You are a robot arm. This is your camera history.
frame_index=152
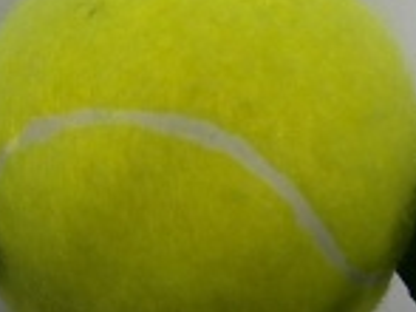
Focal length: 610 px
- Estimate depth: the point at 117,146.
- 7.3cm
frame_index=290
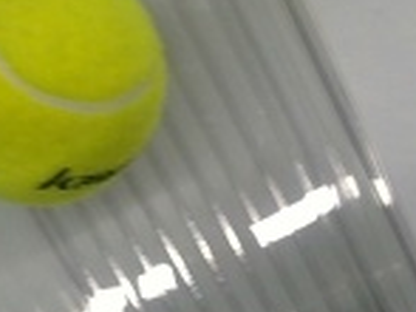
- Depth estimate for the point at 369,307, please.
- 22.1cm
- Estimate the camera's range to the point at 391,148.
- 21.0cm
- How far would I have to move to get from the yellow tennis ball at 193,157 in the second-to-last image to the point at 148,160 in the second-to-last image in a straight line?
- 0.5cm
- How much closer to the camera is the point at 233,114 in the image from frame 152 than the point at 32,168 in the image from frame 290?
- 7.7cm
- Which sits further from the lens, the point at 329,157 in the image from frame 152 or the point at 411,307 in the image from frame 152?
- the point at 411,307 in the image from frame 152
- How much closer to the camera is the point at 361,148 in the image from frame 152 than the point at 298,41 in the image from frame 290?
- 11.8cm
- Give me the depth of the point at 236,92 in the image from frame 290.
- 20.1cm
